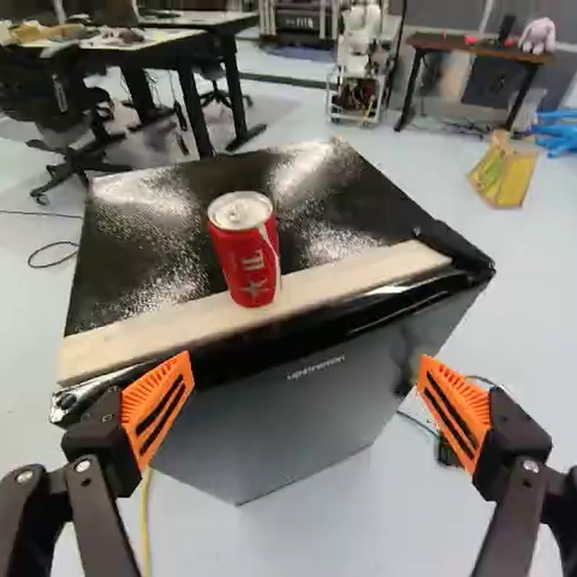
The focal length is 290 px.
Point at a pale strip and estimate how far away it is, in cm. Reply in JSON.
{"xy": [124, 340], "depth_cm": 28.0}
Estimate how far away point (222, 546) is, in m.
0.777
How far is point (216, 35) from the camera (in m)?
1.520
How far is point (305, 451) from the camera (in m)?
0.620
